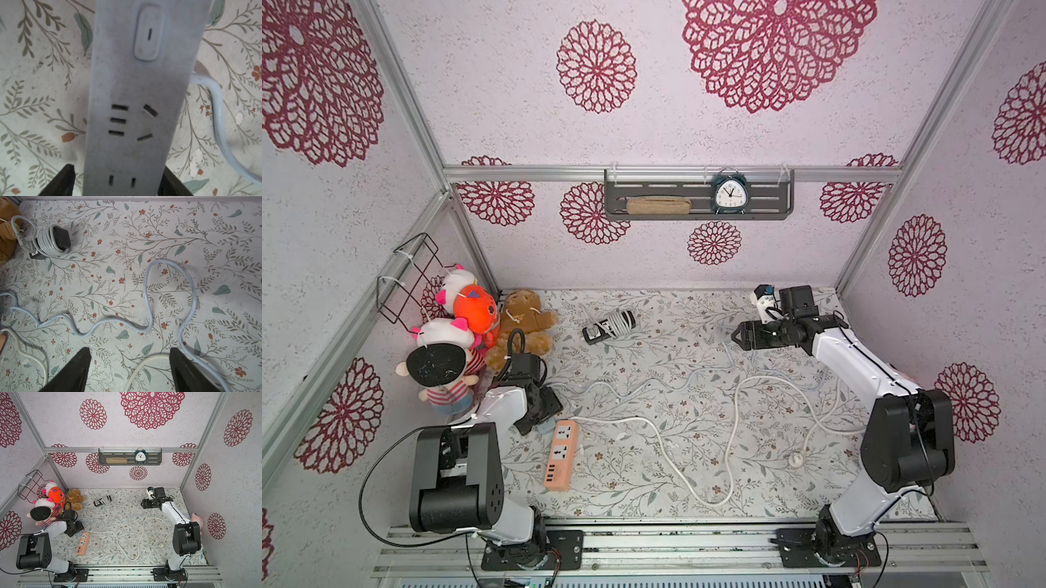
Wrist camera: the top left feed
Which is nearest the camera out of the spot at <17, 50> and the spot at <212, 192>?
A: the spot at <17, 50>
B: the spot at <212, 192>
A
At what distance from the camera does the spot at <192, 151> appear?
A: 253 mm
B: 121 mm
B
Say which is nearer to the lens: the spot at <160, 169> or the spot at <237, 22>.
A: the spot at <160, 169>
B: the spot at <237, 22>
A
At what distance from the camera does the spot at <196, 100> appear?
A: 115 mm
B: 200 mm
A
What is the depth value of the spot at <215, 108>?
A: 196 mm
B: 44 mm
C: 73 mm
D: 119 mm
D
